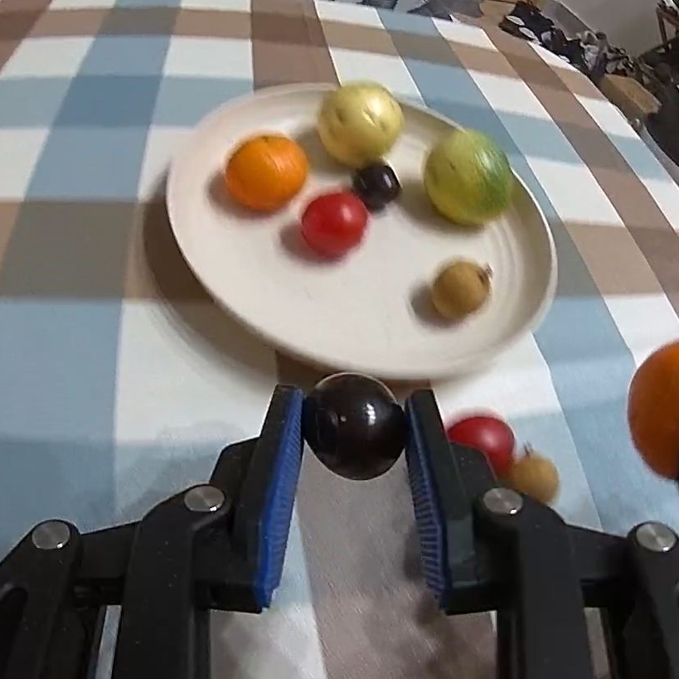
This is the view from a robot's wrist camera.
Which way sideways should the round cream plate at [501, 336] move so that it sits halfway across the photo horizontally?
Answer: Left
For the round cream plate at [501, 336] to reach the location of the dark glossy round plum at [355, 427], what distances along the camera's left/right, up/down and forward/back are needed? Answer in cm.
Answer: Left: 7cm, down: 1cm and back: 11cm
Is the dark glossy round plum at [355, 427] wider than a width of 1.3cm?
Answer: Yep
